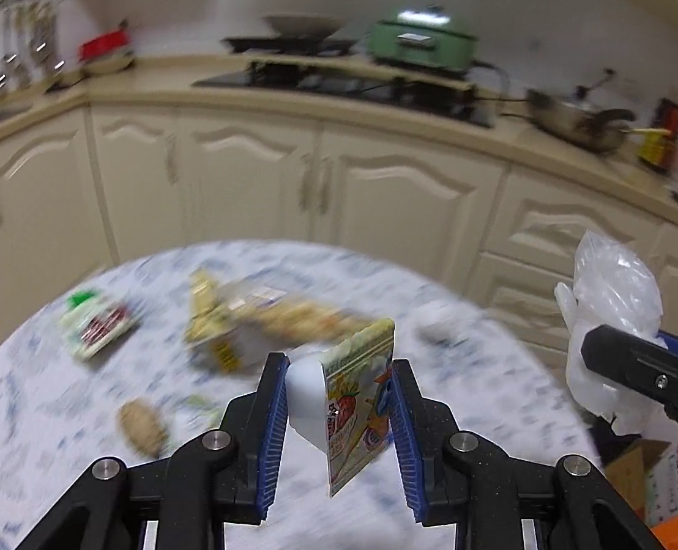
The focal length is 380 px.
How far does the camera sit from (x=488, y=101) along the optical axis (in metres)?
1.040

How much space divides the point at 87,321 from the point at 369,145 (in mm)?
652

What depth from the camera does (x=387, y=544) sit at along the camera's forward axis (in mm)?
229

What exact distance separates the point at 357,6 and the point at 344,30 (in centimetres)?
10.3

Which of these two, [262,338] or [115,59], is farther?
[115,59]

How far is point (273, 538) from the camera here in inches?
8.95

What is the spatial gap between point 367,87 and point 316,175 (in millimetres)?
278

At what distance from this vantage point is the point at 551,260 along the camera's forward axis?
2.617ft

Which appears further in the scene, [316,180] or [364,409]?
[316,180]

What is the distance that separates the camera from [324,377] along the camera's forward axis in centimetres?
10.5

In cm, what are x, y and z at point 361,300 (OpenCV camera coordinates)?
(2.6, 2.9, 43.6)

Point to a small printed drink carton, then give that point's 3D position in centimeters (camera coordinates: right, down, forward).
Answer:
(357, 406), at (0.6, 4.3, 12.0)

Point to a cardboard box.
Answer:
(659, 474)

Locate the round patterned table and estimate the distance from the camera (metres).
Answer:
(324,547), 0.225 metres

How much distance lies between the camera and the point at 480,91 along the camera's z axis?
1.099m

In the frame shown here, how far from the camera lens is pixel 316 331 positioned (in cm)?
34.7

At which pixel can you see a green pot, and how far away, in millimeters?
(424, 40), 708 millimeters

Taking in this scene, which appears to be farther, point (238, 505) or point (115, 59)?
point (115, 59)

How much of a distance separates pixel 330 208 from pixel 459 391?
66.1 centimetres

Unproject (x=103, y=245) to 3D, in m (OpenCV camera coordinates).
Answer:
(-0.876, -0.101, 1.248)

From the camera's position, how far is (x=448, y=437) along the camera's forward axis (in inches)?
3.11
